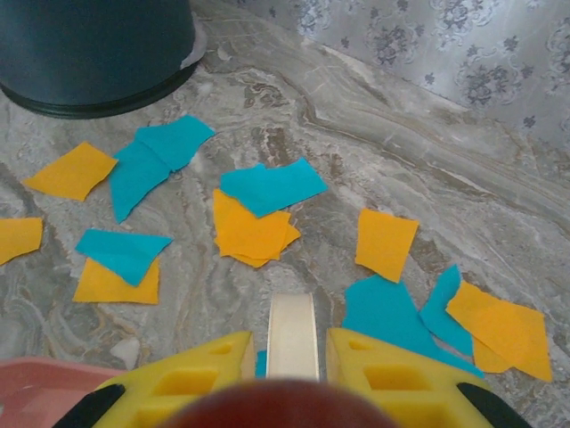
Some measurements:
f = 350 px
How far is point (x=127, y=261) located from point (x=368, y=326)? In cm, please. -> Best guess: 19.3 centimeters.
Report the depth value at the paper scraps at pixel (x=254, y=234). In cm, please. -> 29.4 centimeters.
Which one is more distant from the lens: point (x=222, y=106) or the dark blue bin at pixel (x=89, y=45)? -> Point (x=222, y=106) lies farther out.
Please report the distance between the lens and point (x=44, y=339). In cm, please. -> Approximately 24.2 centimeters.
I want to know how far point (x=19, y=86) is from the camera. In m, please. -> Somewhere near 0.351 meters.
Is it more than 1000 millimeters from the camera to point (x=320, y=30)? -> No
